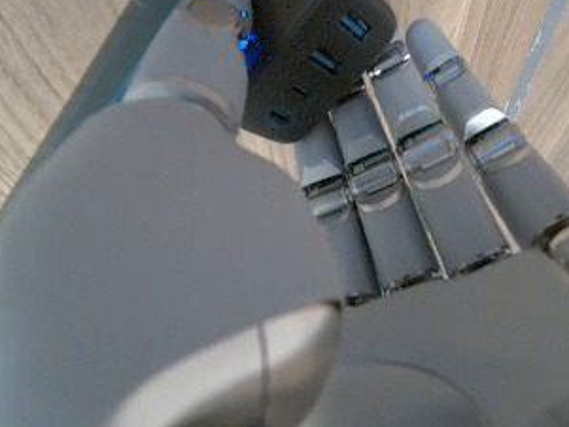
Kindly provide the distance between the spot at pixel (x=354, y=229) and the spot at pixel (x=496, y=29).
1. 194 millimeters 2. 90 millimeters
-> 1. 194 millimeters
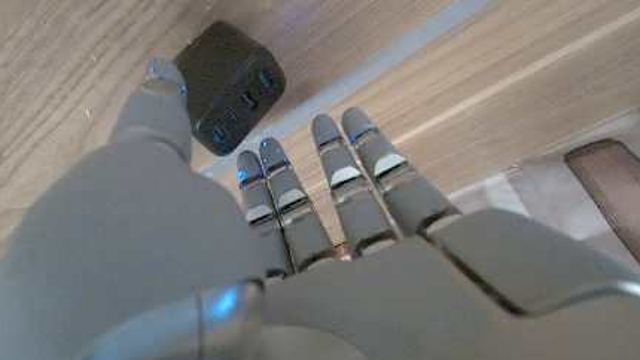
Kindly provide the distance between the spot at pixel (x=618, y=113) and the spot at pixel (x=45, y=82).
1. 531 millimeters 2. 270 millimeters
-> 1. 531 millimeters
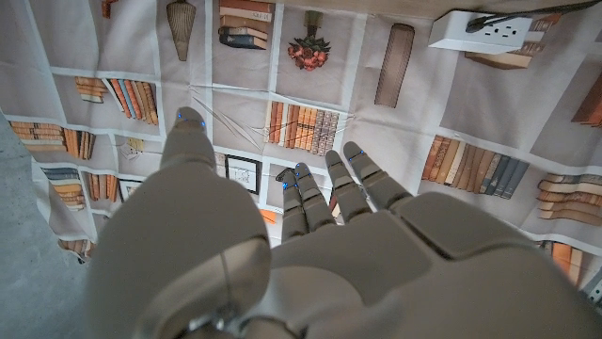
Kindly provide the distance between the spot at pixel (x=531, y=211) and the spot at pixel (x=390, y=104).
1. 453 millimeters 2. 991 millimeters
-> 1. 453 millimeters
